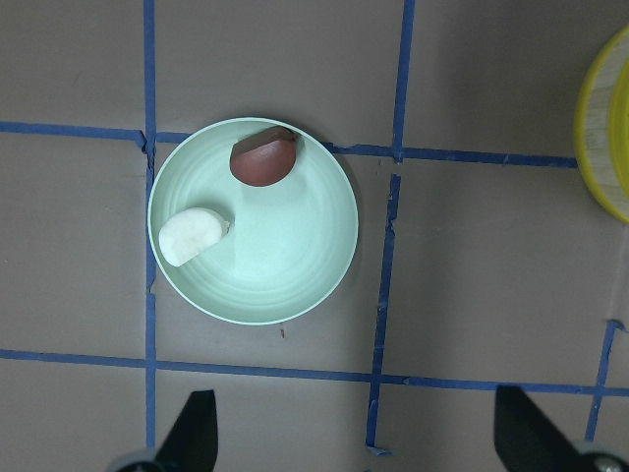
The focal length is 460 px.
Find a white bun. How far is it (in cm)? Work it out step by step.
Pixel: (192, 236)
Edge pixels: (160, 251), (218, 214)
Span in pixels = √((218 − 160)² + (251 − 214)²) = 69 px
Real span ≈ 6.2 cm
Distance from the camera = focal length × real span / span in pixels = 460 × 6.2 / 69 = 41.3 cm
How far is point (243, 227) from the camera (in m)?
0.452
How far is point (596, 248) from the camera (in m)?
0.460
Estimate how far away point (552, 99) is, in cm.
43.2
